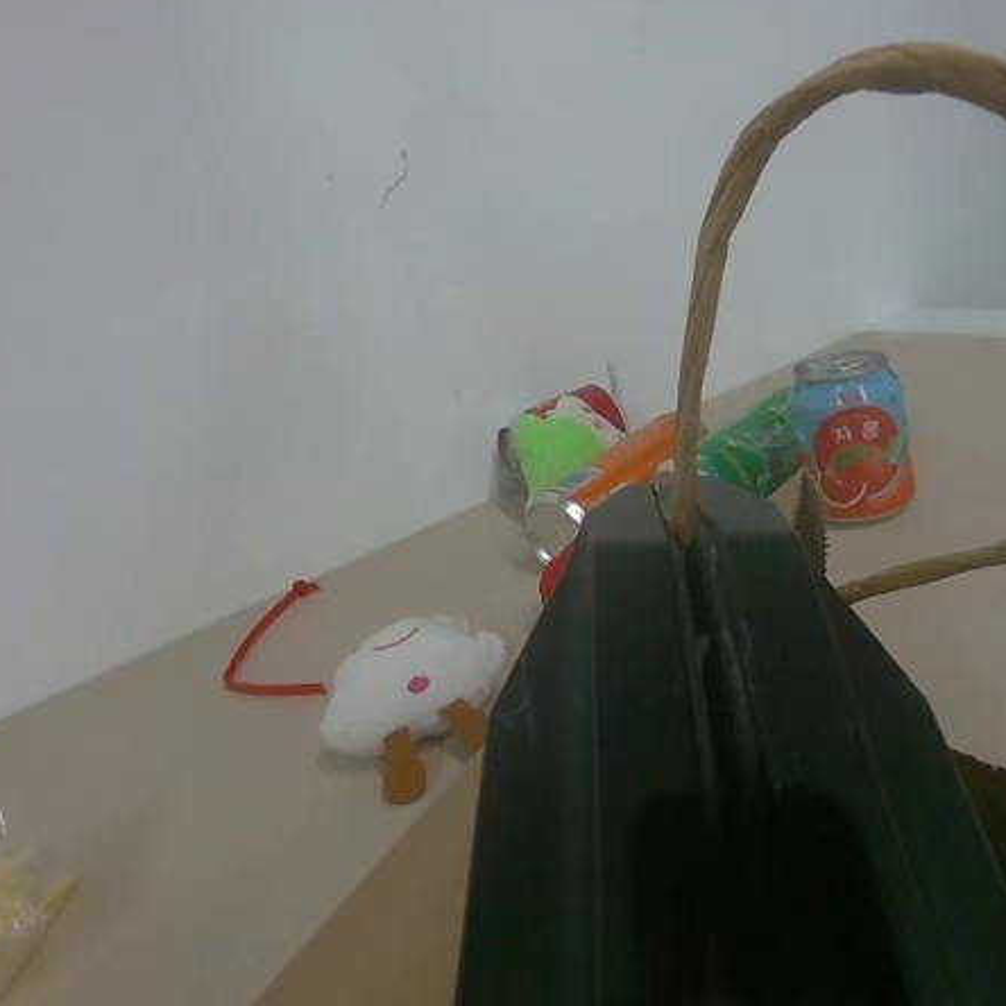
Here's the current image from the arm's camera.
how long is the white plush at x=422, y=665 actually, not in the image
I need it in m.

It comes to about 0.087 metres.

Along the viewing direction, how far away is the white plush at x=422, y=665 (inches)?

That's 16.3 inches.

